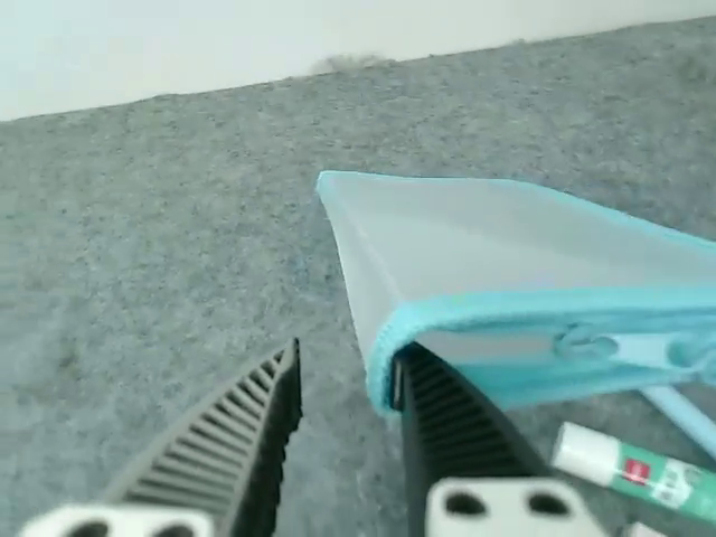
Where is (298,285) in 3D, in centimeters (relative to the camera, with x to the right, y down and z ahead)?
(-3.4, 0.9, 29.2)

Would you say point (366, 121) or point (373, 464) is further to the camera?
point (366, 121)

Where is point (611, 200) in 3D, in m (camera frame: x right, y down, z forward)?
(0.160, -0.044, 0.319)

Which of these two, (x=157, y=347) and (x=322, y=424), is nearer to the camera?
(x=322, y=424)

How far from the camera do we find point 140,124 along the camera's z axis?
39.9 cm

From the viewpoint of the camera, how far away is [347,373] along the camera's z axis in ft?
0.830

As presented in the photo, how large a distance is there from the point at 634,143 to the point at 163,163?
1.095ft

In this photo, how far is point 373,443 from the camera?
231 millimetres

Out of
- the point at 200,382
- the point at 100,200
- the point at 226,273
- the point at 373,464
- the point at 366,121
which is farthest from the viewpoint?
the point at 366,121

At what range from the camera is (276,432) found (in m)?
0.100

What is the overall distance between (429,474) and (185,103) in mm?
401

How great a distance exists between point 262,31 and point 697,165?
1.095ft

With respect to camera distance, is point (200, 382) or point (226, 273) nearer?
point (200, 382)

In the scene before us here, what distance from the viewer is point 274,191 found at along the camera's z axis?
1.127ft

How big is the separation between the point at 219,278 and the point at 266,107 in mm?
171

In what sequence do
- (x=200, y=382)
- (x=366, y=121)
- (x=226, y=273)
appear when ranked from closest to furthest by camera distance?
(x=200, y=382), (x=226, y=273), (x=366, y=121)

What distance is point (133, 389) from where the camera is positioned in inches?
10.13

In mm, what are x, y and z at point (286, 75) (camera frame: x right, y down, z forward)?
(-60, -167, 434)

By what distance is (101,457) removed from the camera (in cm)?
23.6

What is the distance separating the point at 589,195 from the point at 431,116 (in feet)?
0.428

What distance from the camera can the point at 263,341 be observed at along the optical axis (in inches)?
10.61

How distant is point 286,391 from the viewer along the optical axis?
110 mm

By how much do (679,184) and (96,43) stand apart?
43.4cm
